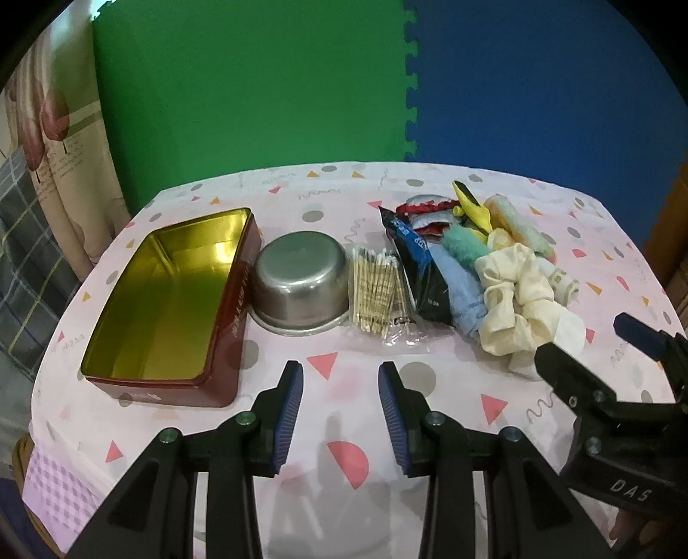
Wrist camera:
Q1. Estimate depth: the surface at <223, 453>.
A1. The estimated depth of the surface at <223, 453> from the camera is 59 mm.

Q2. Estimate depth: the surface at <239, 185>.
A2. The estimated depth of the surface at <239, 185> from the camera is 477 mm.

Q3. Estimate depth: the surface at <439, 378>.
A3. The estimated depth of the surface at <439, 378> from the camera is 197 mm.

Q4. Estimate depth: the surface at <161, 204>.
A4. The estimated depth of the surface at <161, 204> from the camera is 486 mm.

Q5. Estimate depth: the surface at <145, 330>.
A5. The estimated depth of the surface at <145, 330> from the camera is 253 mm.

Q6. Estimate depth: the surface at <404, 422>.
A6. The estimated depth of the surface at <404, 422> from the camera is 76 mm.

